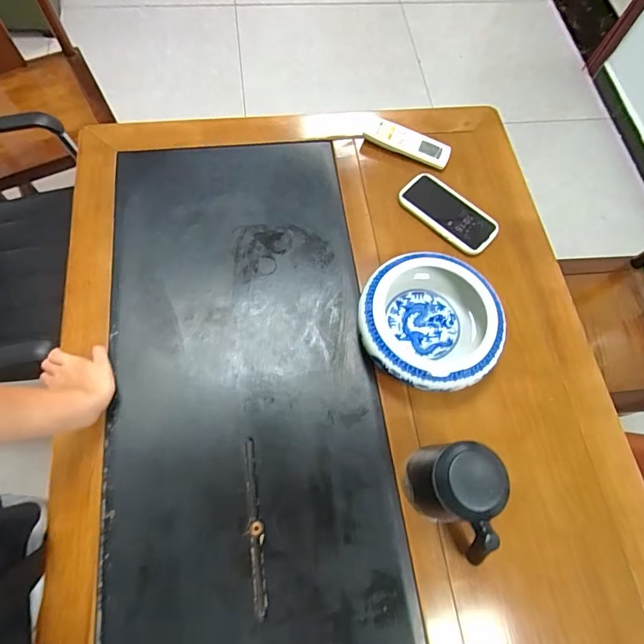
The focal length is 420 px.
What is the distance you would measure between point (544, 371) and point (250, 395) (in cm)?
42.5

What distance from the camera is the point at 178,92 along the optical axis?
1746 mm

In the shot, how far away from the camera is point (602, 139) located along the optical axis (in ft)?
5.096

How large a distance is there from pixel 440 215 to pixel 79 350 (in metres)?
0.575

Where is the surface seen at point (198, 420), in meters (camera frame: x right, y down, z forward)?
(-0.168, 0.135, 0.574)

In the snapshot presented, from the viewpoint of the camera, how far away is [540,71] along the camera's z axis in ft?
5.558

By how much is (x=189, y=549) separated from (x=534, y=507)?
434 millimetres

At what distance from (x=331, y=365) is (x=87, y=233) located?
0.433 m

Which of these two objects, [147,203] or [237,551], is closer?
[237,551]

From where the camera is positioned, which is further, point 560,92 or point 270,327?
point 560,92

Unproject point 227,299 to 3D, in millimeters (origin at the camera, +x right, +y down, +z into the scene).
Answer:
(-145, -34, 643)

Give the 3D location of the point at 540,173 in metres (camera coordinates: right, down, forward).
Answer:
(0.832, -0.567, 1.603)

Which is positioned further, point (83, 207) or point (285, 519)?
point (83, 207)

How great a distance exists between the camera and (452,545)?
0.520 metres

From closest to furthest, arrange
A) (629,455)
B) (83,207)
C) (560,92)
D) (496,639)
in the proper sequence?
(496,639) < (629,455) < (83,207) < (560,92)

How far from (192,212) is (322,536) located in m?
0.519

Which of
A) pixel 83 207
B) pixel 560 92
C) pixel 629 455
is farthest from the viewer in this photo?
pixel 560 92

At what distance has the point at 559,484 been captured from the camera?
1.792 feet

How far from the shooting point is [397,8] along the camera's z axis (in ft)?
5.858

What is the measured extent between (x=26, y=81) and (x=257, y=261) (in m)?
0.973

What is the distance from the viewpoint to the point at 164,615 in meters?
0.486

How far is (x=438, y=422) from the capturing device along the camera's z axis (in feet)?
1.895

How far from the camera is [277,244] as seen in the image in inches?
26.56
